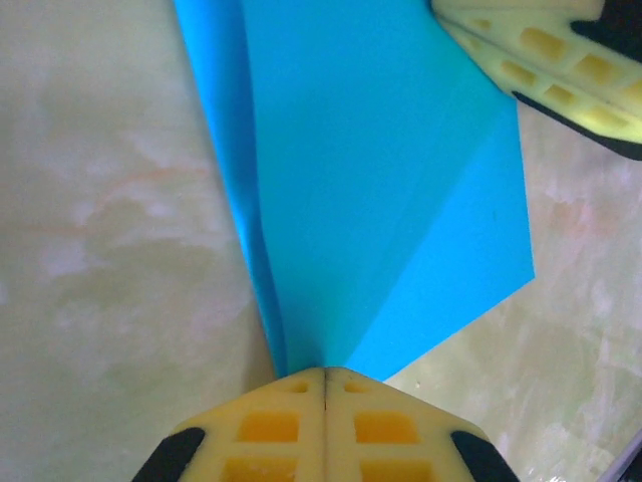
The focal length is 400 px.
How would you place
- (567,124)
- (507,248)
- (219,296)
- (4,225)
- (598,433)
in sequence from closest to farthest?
(4,225) → (219,296) → (567,124) → (507,248) → (598,433)

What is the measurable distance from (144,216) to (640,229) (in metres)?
0.229

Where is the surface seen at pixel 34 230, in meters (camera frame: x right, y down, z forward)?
(-0.044, -0.002, 0.060)

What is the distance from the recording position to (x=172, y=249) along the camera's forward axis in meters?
0.071

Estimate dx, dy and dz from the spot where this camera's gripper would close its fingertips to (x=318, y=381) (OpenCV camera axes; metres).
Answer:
(-0.002, 0.000, -0.013)

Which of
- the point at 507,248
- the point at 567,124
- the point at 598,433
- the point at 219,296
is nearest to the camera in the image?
the point at 219,296

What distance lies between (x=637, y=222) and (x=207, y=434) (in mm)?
220

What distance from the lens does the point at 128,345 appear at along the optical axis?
0.070 metres

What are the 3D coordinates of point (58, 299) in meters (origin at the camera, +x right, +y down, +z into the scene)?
(-0.042, 0.009, 0.063)

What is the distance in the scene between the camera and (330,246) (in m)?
0.091

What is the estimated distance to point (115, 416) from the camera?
7.0 centimetres

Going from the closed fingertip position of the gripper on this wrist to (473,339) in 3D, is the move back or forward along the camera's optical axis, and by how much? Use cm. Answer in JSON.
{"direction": "forward", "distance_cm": 3.3}

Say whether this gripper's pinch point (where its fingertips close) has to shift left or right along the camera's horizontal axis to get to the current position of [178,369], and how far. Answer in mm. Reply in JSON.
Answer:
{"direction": "left", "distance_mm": 29}

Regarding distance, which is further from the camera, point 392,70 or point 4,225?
point 392,70

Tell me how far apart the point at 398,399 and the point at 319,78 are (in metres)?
0.066

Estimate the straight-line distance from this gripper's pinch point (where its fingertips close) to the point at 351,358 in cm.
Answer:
0.8

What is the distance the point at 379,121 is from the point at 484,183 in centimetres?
4.5

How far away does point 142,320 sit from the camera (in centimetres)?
7.0

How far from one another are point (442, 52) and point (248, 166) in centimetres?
6.1

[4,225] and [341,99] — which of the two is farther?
[341,99]

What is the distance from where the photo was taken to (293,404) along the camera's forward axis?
0.240 feet

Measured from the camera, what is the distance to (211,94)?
0.231 feet

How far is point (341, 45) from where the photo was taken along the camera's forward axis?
0.084 meters

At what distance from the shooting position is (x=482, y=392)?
13.6cm

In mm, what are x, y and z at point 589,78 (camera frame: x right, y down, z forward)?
(56, -34, 81)

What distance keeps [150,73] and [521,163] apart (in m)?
0.113

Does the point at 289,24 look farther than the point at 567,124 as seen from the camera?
No
